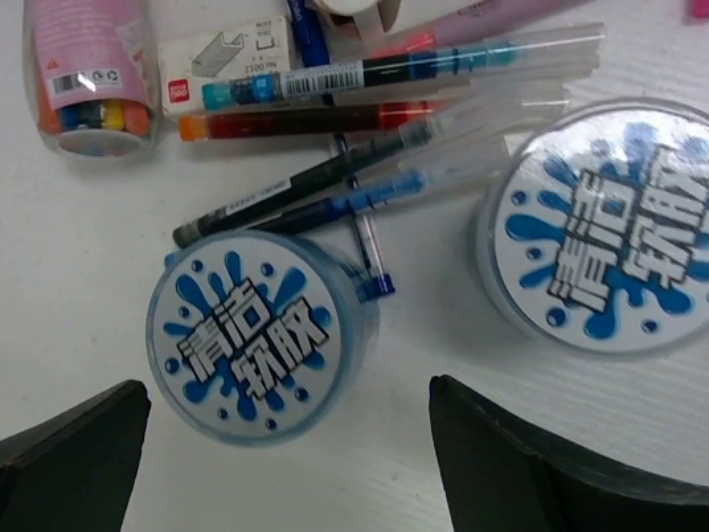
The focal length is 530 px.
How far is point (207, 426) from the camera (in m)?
0.156
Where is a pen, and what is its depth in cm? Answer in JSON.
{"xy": [524, 52], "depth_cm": 18.3}
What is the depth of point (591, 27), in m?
0.179
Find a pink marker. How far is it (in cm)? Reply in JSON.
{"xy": [486, 19], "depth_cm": 18.6}
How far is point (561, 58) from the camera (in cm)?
18.2
